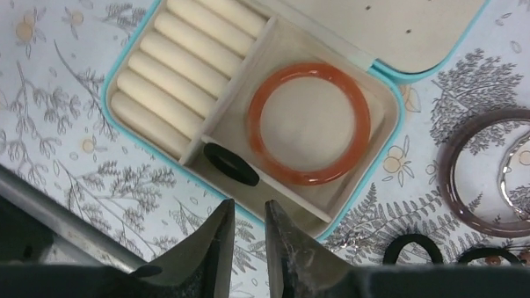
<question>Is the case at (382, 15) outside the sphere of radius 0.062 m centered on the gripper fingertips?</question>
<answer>yes</answer>
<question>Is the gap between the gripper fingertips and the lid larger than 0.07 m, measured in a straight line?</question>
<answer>yes</answer>
